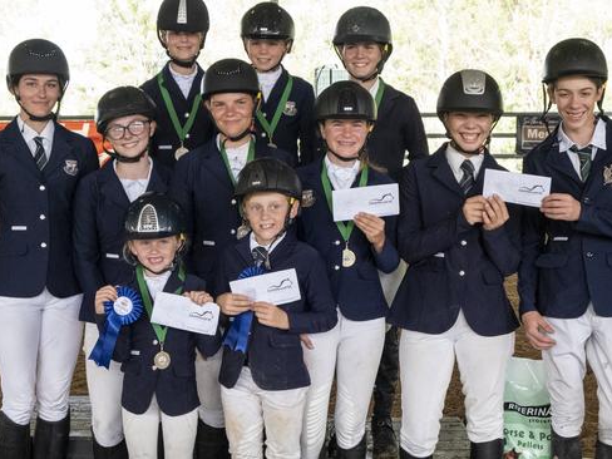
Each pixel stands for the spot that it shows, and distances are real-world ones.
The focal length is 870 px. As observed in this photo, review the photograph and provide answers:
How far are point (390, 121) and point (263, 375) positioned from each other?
4.61 feet

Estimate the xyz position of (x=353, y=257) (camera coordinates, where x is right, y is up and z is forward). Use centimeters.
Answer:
(18, -11, 331)

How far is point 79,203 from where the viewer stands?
3392 millimetres

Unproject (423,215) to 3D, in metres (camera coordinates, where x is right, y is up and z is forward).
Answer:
(0.45, 0.06, 3.34)

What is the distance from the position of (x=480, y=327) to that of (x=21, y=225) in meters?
1.82

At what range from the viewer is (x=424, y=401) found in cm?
324

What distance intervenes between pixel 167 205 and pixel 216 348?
22.2 inches

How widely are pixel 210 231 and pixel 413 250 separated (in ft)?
2.75

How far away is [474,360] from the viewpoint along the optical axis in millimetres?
3203

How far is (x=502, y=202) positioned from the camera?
10.1 feet

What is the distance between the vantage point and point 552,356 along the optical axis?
3274 mm

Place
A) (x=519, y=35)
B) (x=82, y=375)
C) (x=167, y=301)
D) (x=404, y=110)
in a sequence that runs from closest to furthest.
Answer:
(x=167, y=301)
(x=404, y=110)
(x=82, y=375)
(x=519, y=35)

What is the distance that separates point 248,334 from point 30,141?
4.04 ft

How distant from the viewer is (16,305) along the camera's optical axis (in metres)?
3.39

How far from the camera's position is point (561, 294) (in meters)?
3.24

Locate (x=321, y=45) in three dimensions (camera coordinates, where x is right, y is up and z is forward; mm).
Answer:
(315, 3695, 17423)

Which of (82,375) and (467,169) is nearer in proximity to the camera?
(467,169)

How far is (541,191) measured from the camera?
10.3ft

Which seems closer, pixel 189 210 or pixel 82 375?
pixel 189 210

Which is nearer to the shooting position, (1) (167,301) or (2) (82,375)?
(1) (167,301)

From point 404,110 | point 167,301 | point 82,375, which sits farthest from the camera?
point 82,375

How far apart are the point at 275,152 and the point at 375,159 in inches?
23.0

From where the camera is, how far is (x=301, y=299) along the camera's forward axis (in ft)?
10.5
